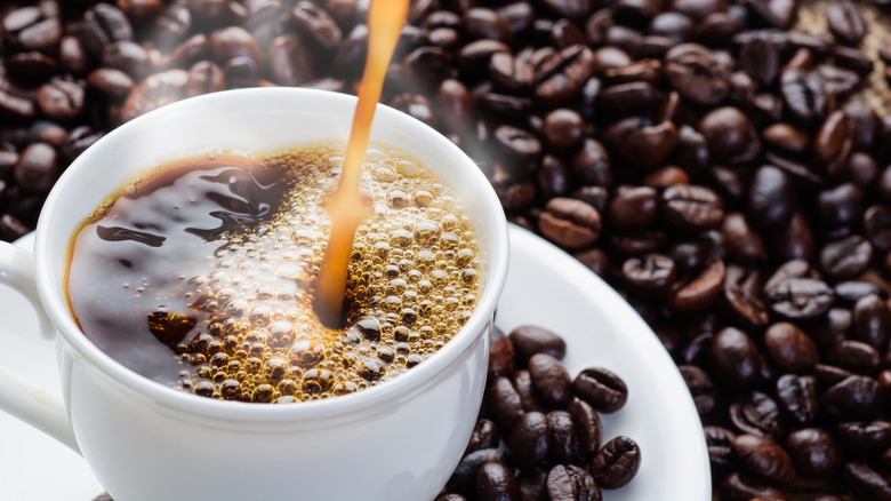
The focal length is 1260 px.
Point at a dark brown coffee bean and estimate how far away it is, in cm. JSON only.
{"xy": [569, 222], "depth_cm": 21.7}
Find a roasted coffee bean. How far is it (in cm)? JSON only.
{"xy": [799, 297], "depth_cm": 21.2}
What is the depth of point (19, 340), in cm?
16.2
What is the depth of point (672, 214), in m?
0.217
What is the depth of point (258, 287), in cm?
14.0
